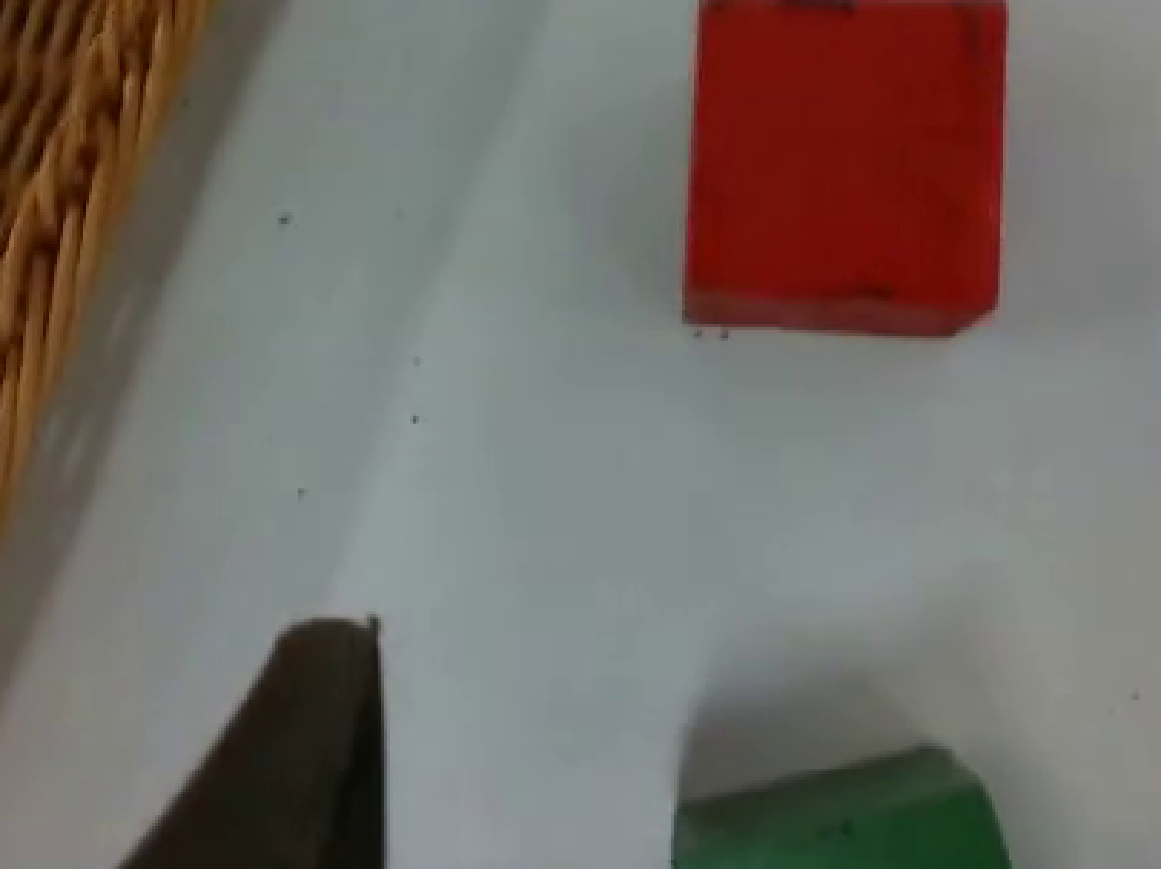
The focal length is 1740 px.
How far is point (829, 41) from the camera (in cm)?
28.5
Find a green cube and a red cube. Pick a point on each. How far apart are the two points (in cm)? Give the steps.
Green cube: pixel (895, 833), depth ≈ 26.2 cm
Red cube: pixel (849, 116), depth ≈ 28.2 cm
Gap across the image ≈ 10.9 cm
Depth gap = 28.2 - 26.2 = 2.0 cm
Distance = √(gap across the image² + depth gap²) = √(10.9² + 2.0²) = 11.1 cm
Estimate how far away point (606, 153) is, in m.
0.34
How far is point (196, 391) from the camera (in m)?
0.34
